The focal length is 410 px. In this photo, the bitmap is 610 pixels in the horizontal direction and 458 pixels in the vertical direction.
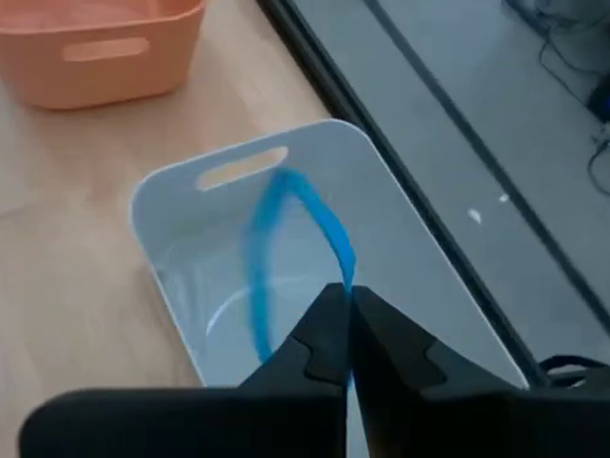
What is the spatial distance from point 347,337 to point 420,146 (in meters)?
1.578

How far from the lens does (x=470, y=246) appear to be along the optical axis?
4.679ft

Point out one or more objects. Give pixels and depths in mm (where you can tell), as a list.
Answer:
- blue rubber band (281, 242)
- pale blue-grey basket (188, 202): 235 mm

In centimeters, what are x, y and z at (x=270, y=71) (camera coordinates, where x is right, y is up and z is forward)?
(-3.0, 13.4, 35.2)

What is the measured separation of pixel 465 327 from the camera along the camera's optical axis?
8.82 inches

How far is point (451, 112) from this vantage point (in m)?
1.690

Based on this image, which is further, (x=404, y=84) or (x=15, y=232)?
(x=404, y=84)

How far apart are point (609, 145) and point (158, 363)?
2.271 metres

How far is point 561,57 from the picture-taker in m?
2.084

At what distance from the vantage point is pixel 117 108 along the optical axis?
298 mm

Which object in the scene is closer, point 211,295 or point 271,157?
point 211,295

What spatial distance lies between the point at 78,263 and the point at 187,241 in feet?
0.213

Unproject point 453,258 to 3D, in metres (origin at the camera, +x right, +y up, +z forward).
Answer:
(0.109, -0.022, 0.301)

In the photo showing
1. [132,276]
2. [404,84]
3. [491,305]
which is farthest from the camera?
[404,84]

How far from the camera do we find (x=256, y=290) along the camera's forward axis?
0.268 metres

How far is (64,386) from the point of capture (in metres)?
0.221

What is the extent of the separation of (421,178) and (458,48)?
0.809 meters

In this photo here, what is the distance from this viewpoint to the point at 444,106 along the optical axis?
1.693 metres
